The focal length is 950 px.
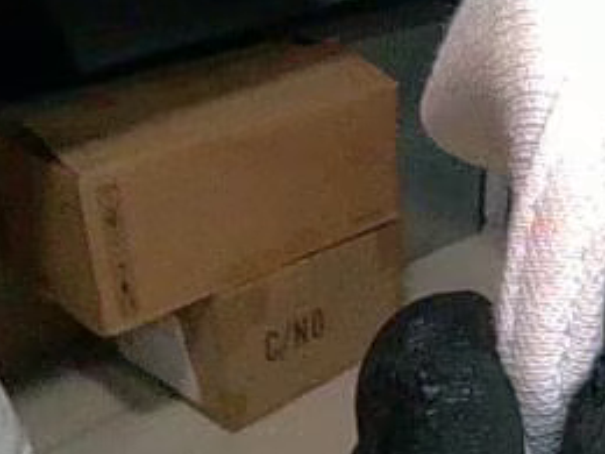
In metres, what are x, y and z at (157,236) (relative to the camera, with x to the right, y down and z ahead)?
(-0.159, 0.012, 1.091)

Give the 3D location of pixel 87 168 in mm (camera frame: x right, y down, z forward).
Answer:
(-218, -58, 1023)

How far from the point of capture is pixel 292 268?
1.237 m

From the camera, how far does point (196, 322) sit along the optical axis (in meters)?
1.220

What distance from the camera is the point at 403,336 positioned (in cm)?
7.6

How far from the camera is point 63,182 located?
1.044m

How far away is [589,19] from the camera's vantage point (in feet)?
0.250

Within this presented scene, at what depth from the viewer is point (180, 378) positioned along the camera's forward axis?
1.313 metres

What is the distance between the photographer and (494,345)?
7.4 cm

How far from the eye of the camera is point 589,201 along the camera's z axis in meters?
0.071

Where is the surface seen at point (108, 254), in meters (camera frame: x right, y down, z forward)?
(-0.206, 0.032, 1.062)

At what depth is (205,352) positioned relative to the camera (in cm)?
123.6
